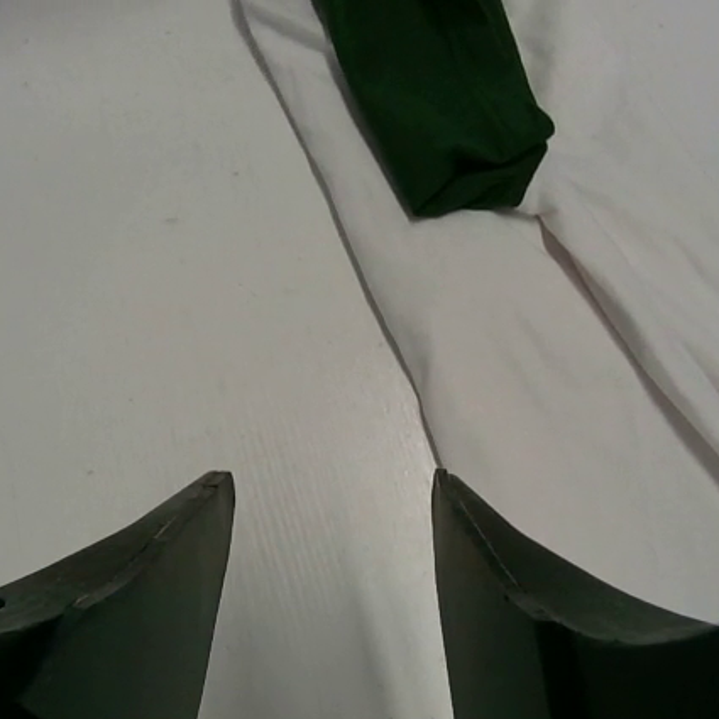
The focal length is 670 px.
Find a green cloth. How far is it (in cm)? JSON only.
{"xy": [457, 126], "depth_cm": 32.9}
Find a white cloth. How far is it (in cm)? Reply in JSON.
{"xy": [626, 381], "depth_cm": 31.8}
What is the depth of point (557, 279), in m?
0.33
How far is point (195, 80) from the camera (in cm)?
39.4
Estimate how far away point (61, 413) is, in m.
0.34
